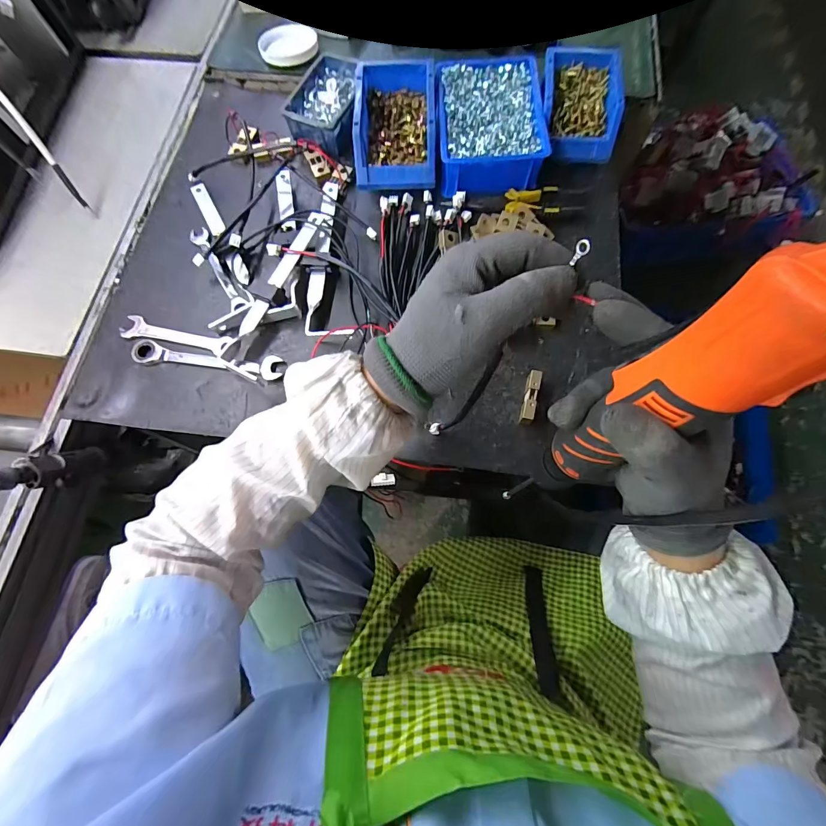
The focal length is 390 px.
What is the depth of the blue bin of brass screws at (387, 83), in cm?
56.7
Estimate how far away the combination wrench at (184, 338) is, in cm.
52.1
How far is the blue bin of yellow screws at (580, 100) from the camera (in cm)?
56.7
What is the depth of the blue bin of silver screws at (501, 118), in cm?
56.9
